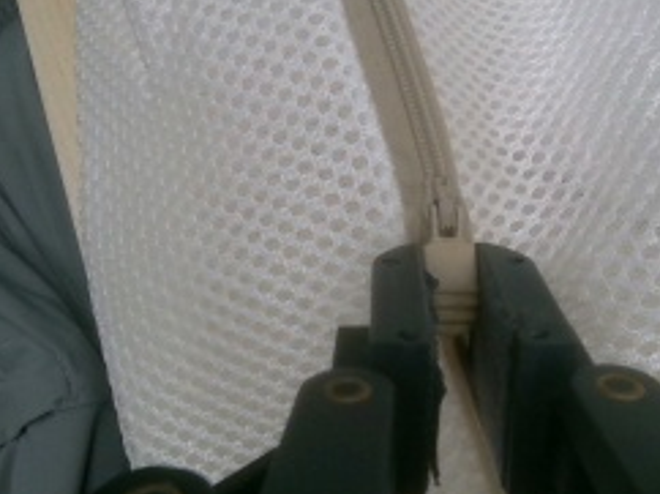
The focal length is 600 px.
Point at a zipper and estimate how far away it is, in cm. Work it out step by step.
Pixel: (399, 80)
Endpoints: (382, 131), (440, 114)
Size in the image = √((440 − 382)² + (131 − 114)²) = 60 px
Physical size ≈ 1.0 cm
Distance from the camera = focal length × physical size ÷ size in the image = 600 × 1.0 ÷ 60 = 10.0 cm
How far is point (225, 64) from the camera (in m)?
0.11
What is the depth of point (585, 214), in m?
0.13
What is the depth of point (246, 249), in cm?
10.1
